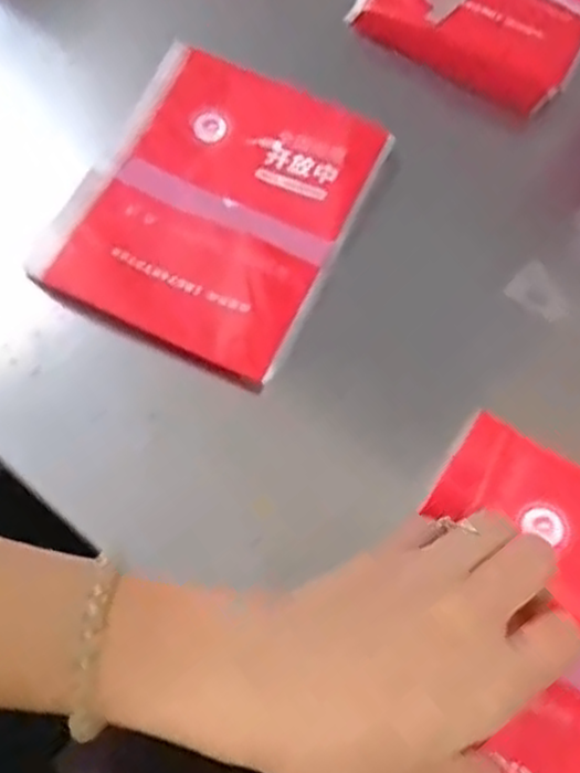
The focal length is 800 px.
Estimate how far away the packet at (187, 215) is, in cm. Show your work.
Edge pixels: (274, 80), (141, 333)
True size ~ 14.3 cm
Size in pixels = sqrt((274 - 141)**2 + (333 - 80)**2) = 286 px
Depth = focal length * true size / size in pixels = 800 * 14.3 / 286 = 40.0 cm
